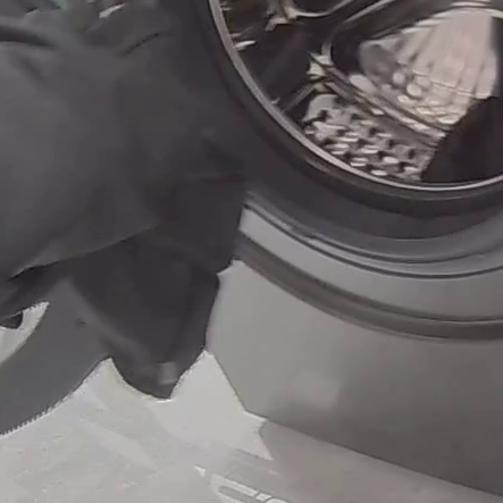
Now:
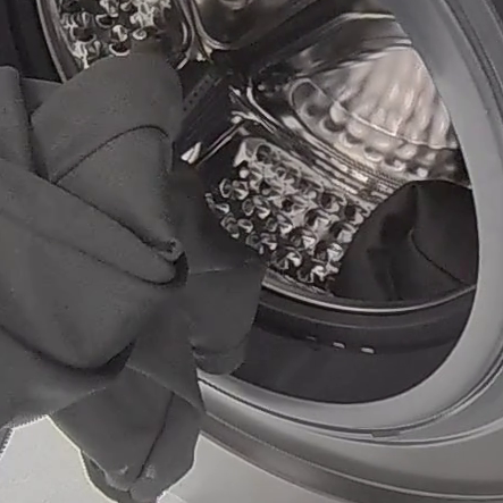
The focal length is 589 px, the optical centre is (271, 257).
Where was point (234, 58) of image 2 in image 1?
[316, 23]
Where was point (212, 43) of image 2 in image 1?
[296, 11]
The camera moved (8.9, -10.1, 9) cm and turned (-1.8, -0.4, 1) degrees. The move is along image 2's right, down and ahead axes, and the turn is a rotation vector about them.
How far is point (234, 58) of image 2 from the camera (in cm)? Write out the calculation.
In image 1: (316, 23)
Lens distortion: too large to triangulate
Depth by eye ≈ 57.3 cm
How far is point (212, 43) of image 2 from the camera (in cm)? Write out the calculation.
In image 1: (296, 11)
Lens distortion: too large to triangulate
Depth by eye ≈ 57.5 cm
